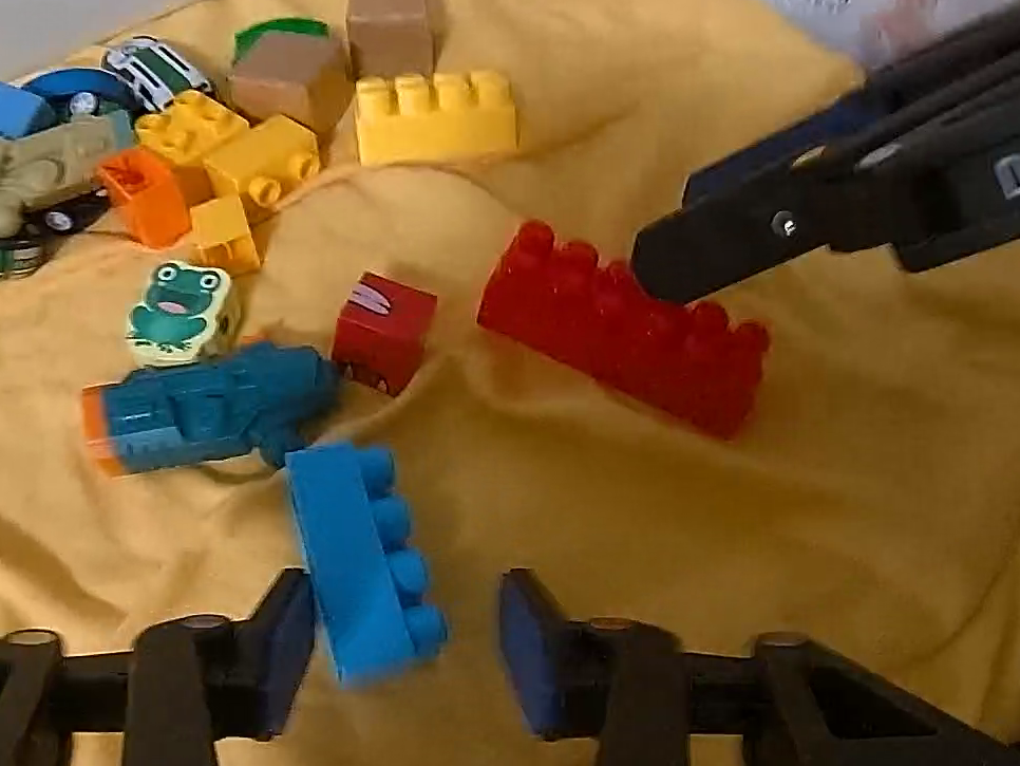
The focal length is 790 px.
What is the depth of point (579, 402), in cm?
19.5
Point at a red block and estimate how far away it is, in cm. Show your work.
Location: (669, 357)
Edge pixels: (496, 268), (757, 389)
Span in pixels = sqrt((757 - 496)^2 + (389 - 268)^2) = 288 px
True span: about 7.2 cm
Depth = focal length * true span / span in pixels = 790 * 7.2 / 288 = 19.8 cm
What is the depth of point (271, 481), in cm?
18.9
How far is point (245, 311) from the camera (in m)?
0.220
